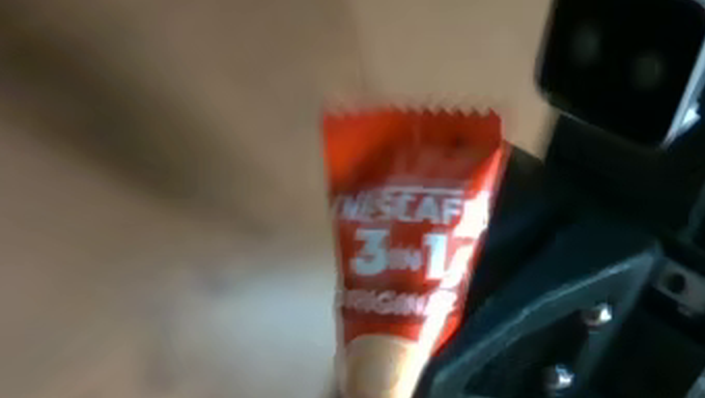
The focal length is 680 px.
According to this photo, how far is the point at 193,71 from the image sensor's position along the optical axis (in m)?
0.569

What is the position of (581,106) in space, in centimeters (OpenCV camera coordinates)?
(6.1, -2.4, 17.7)

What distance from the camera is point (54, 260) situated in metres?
0.404

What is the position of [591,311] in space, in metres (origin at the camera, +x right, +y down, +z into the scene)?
(0.060, 0.028, 0.162)

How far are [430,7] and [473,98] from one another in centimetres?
12.5

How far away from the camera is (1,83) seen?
15.86 inches

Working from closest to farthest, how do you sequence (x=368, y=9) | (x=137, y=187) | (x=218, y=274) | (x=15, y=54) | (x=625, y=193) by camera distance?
(x=625, y=193) → (x=15, y=54) → (x=137, y=187) → (x=218, y=274) → (x=368, y=9)

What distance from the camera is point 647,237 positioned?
0.539ft

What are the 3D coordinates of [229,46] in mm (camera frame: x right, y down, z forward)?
(-105, -132, 621)

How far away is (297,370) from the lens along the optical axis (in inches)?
23.57

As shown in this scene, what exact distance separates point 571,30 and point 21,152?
1.099 feet

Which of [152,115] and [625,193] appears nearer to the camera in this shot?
[625,193]

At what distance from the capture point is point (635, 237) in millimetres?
163

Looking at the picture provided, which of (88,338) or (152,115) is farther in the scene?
(152,115)

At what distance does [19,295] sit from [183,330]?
0.415 ft

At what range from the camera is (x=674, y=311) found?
6.84 inches

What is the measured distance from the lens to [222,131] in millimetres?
584

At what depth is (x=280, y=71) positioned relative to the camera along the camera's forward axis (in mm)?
696

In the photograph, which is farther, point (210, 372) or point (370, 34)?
point (370, 34)

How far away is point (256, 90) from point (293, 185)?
94mm

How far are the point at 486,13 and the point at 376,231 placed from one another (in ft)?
2.519

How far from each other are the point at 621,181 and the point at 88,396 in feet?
1.080

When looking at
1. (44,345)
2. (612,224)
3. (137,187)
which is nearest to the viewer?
(612,224)
